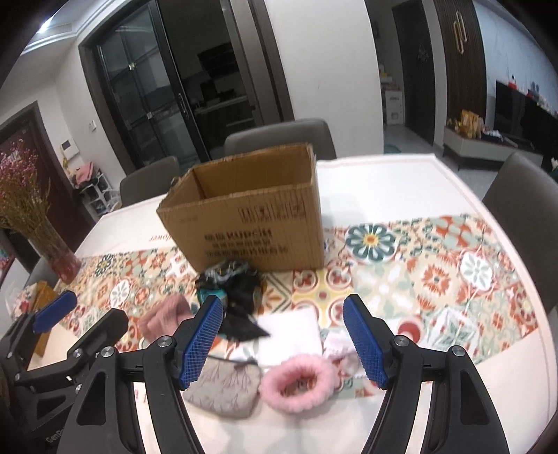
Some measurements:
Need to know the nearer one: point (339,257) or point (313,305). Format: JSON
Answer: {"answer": "point (313,305)"}
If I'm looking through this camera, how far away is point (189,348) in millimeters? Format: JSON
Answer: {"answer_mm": 73}
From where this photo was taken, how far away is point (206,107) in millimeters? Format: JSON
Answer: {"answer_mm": 2893}
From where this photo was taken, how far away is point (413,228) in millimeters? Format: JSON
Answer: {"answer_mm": 347}
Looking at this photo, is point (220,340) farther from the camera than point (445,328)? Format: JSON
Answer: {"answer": true}
